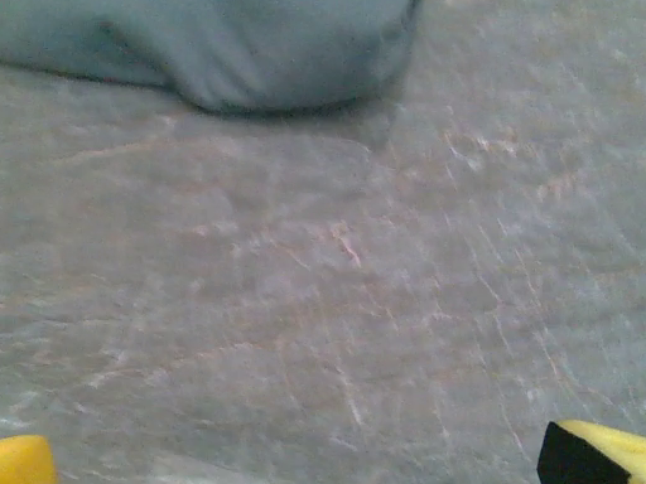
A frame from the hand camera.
Is the gripper to the left of the t-shirt at <208, 30> in the image? -> no
how far do the fingers have to go forward to get to the t-shirt at <208, 30> -> 0.203 m ahead.
